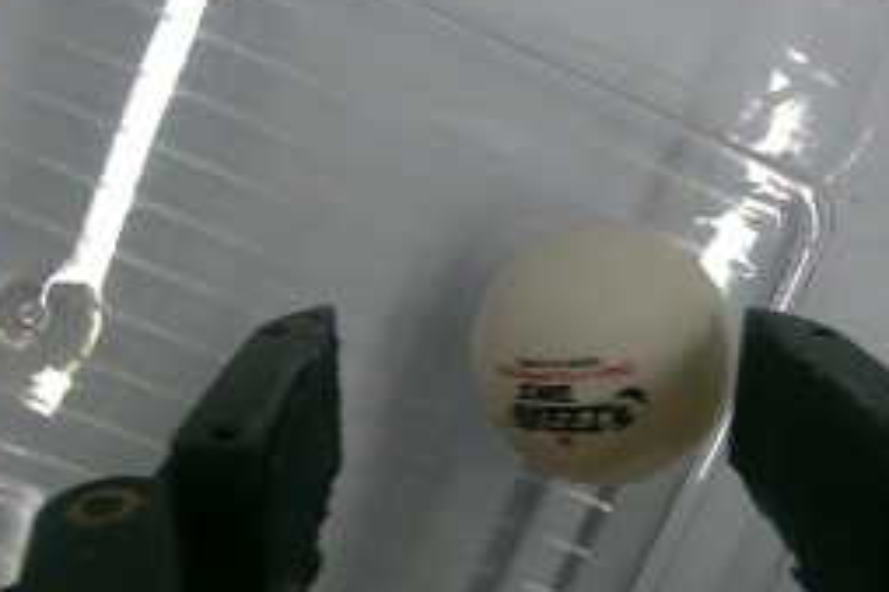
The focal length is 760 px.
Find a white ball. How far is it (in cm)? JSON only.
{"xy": [600, 352], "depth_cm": 9.6}
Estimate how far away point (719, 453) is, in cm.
15.4
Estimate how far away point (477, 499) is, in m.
0.152
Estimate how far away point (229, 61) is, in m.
0.134
